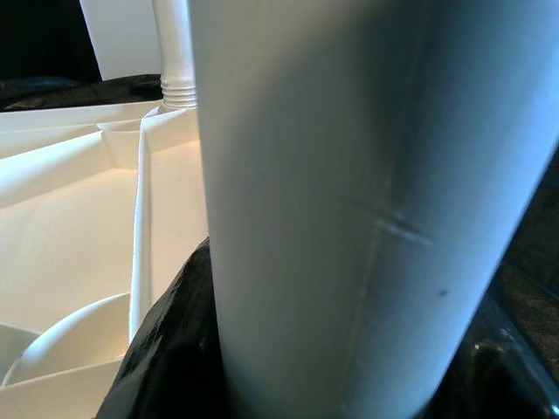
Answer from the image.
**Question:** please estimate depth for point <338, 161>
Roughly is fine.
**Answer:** 46mm.

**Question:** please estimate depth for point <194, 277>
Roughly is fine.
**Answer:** 66mm.

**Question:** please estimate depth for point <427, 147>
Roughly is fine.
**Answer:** 44mm.

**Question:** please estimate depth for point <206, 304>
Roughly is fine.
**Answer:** 62mm.

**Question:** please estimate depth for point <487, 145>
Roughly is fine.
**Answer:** 44mm.

